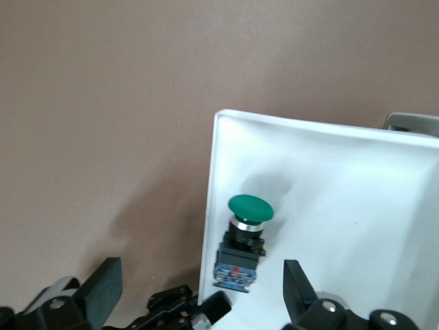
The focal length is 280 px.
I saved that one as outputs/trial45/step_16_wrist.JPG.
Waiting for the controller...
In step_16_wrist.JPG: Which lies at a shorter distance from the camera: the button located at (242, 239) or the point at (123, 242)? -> the button located at (242, 239)
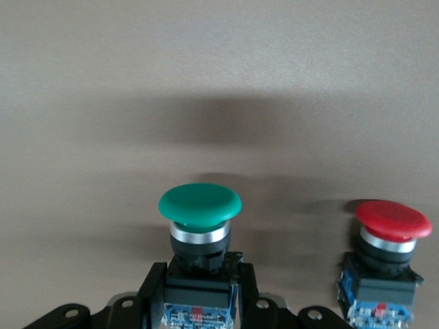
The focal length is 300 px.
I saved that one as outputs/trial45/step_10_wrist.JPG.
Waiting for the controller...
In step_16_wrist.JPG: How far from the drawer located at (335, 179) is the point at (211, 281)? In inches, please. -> approximately 6.3 in
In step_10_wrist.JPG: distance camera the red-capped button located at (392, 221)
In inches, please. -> approximately 6.4 in
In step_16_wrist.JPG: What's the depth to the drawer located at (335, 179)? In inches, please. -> approximately 9.4 in
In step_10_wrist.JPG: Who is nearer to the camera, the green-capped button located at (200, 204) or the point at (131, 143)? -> the green-capped button located at (200, 204)
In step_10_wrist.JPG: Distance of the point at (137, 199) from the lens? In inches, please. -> approximately 8.0 in
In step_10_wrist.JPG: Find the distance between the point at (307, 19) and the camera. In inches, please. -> approximately 6.6 in
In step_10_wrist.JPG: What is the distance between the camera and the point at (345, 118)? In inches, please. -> approximately 7.0 in
